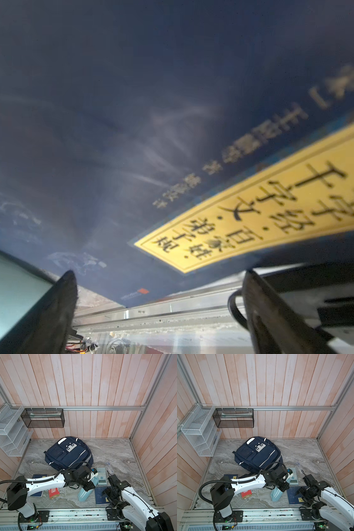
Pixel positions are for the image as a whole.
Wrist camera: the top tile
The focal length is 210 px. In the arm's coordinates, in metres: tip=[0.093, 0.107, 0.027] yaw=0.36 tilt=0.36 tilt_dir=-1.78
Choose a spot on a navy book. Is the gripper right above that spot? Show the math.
Navy book: at (100, 106)
Where the gripper would land: (159, 264)
Error right in the picture ~ -0.015 m
Error up in the picture ~ 0.075 m
Picture right, in the arm's axes = (cos(yaw), sin(yaw)) = (cos(0.36), sin(0.36)) = (0.936, 0.352)
Picture up, in the arm's axes = (-sin(yaw), cos(yaw)) = (-0.352, 0.936)
Move = error right * picture right + error up * picture up = -0.015 * (0.936, 0.352) + 0.075 * (-0.352, 0.936) = (-0.040, 0.065) m
Target = tip + move = (0.093, 0.107) + (-0.040, 0.065) = (0.053, 0.172) m
Length of the move = sqrt((-0.040)**2 + 0.065**2) = 0.076 m
Lined up (within 0.02 m)? 0.076 >= 0.02, so no
